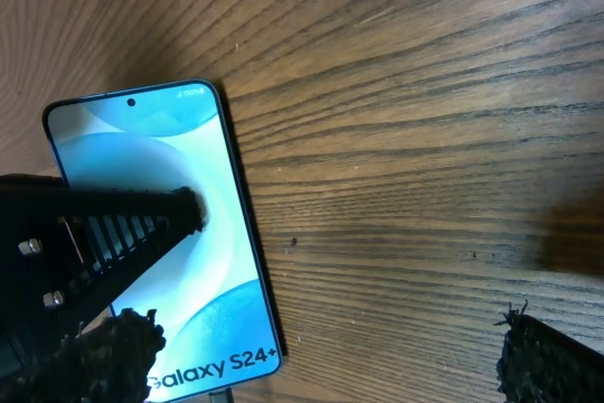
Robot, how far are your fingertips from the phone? 13.0 cm
